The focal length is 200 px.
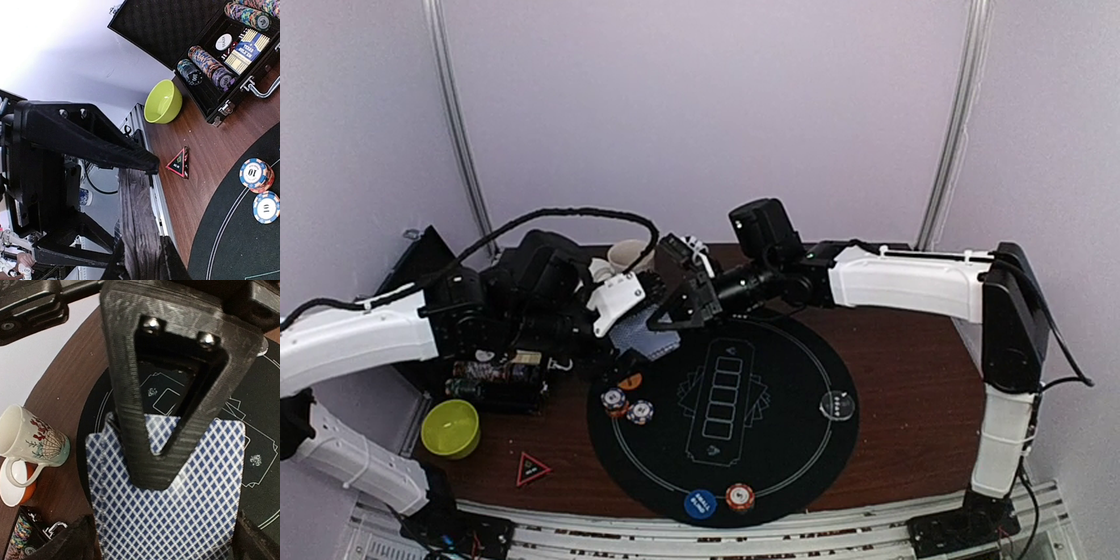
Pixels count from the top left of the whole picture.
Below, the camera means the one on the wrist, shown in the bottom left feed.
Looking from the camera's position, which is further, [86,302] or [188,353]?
[86,302]

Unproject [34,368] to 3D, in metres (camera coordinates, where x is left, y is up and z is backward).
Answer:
(0.313, 0.152, -0.513)

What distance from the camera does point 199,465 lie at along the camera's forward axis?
0.251 ft

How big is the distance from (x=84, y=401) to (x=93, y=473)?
370mm

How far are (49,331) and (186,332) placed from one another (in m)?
0.571

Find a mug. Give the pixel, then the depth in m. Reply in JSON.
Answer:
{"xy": [28, 440], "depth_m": 0.285}

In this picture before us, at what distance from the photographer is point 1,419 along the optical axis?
307 millimetres

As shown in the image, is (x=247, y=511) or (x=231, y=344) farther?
(x=247, y=511)

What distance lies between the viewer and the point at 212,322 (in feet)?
0.205

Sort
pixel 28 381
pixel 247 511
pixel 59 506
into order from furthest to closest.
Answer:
pixel 28 381, pixel 59 506, pixel 247 511

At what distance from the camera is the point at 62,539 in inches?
2.67

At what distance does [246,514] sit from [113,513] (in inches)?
9.80

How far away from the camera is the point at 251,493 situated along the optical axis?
0.793ft

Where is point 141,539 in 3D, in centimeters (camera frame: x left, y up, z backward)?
(0.0, -5.1, -7.4)

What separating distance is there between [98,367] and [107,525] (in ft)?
1.385

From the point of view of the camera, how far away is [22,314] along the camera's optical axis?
72 millimetres

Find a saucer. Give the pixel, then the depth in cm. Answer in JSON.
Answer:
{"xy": [10, 493], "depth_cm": 36.4}

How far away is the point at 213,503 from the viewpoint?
75mm

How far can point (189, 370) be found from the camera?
0.099 m
